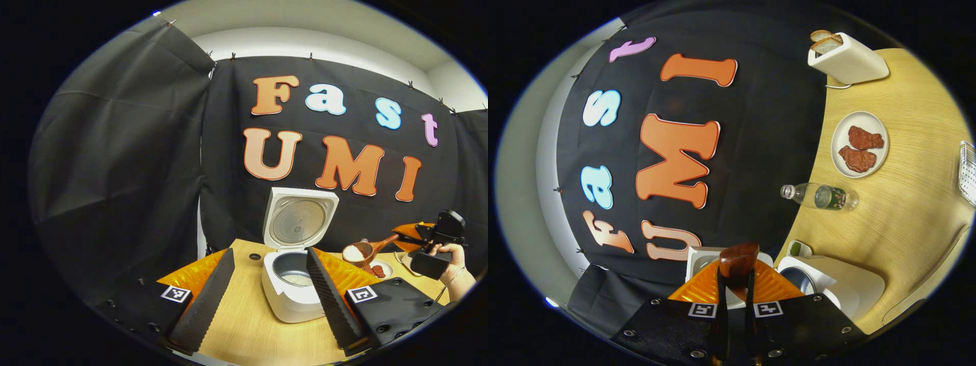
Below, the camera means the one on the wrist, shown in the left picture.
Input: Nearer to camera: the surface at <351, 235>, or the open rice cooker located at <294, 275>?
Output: the open rice cooker located at <294, 275>
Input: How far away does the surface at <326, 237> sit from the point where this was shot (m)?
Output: about 0.777 m
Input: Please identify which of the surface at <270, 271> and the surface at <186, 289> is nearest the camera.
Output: the surface at <186, 289>
